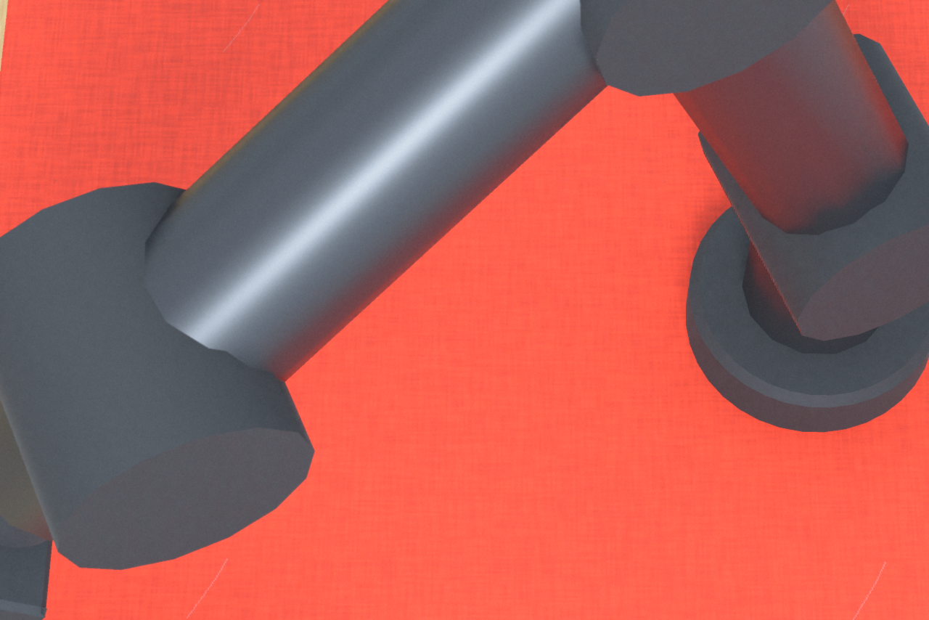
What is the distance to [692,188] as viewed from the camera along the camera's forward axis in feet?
3.76

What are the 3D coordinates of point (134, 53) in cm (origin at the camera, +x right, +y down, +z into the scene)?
(-15.8, -12.3, 118.4)

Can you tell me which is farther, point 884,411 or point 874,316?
point 884,411

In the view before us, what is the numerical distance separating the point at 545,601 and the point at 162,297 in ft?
1.17

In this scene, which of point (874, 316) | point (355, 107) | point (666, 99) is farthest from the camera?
point (666, 99)

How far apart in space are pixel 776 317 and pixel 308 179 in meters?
0.36

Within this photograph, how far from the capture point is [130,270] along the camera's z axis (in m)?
0.76

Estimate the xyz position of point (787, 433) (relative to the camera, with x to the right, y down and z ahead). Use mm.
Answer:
(142, 55, 1092)

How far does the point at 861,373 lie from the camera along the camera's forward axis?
1066 mm

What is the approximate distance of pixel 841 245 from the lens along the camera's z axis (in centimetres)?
95.3

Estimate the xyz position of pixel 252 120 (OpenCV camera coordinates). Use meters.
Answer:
(-0.100, -0.089, 1.167)

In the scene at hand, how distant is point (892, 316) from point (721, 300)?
0.298 ft

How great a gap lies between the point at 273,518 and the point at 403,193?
36.3cm

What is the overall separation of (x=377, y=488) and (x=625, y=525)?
109mm

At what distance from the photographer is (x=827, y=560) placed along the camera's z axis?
1.07 metres

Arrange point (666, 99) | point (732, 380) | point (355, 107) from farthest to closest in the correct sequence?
point (666, 99) > point (732, 380) > point (355, 107)

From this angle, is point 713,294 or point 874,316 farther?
point 713,294

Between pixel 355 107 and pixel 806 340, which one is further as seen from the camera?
pixel 806 340

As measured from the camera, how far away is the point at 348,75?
0.75m

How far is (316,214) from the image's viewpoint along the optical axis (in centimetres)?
74.4

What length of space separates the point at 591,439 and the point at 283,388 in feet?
1.11

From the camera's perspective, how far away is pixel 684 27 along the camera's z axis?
2.419 ft

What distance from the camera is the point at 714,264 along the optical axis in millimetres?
1090
